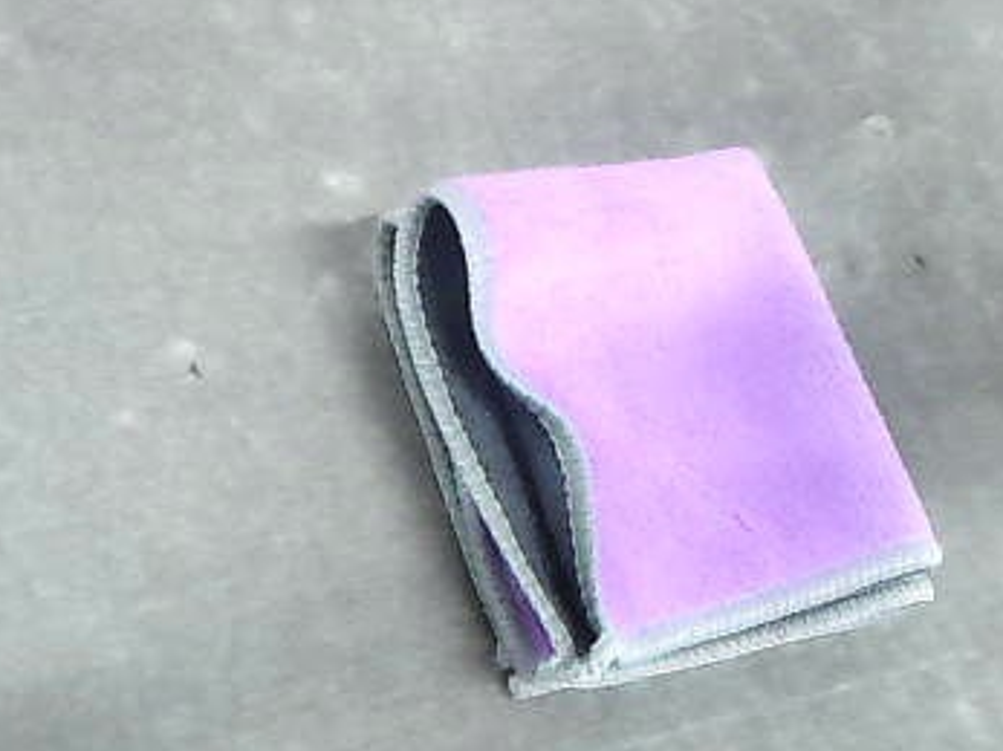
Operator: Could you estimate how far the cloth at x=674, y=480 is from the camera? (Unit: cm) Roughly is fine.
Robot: 30cm.
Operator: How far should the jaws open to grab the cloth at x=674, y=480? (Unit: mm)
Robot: 109mm.
